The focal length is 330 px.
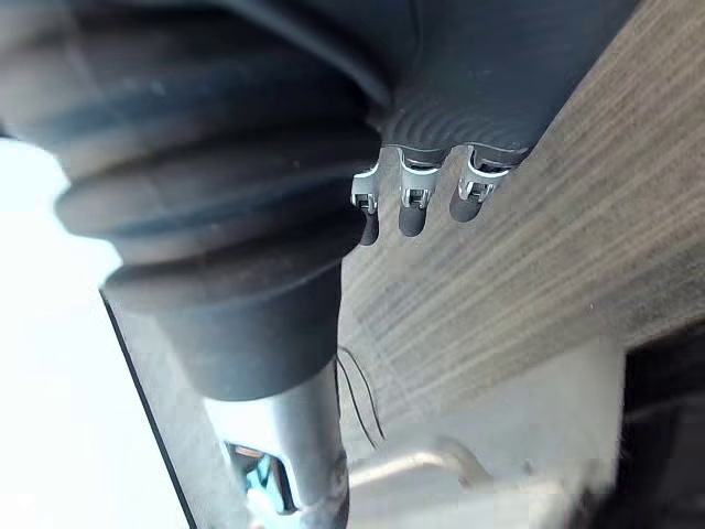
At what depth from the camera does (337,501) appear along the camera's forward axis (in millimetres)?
117

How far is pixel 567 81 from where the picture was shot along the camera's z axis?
8.6 cm

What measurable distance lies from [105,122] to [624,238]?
2.268ft

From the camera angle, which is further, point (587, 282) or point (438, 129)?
point (587, 282)

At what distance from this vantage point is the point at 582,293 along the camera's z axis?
599mm

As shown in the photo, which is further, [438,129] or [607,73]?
[607,73]

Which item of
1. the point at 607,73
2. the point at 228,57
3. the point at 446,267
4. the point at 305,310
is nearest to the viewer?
the point at 228,57

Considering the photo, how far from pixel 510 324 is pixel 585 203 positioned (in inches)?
10.69

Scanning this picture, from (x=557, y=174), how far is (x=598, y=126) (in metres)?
0.086

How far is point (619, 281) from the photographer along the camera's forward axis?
1.824 ft

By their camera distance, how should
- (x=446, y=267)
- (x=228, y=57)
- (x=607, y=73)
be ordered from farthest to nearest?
1. (x=446, y=267)
2. (x=607, y=73)
3. (x=228, y=57)

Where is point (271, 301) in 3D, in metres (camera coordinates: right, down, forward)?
(-0.013, 0.004, 0.058)

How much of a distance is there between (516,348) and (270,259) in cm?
77.4

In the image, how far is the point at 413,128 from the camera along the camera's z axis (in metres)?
0.097

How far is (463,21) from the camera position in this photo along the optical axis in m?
0.063

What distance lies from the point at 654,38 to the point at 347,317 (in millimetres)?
848

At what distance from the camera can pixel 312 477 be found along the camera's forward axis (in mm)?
83

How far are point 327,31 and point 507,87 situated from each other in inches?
2.34

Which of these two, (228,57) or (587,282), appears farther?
(587,282)

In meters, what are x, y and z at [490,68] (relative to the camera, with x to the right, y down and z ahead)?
(0.034, -0.048, 0.077)

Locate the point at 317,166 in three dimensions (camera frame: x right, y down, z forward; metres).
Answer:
(-0.004, -0.018, 0.054)

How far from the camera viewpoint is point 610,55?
48.2 centimetres

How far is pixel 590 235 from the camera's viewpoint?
1.842 feet
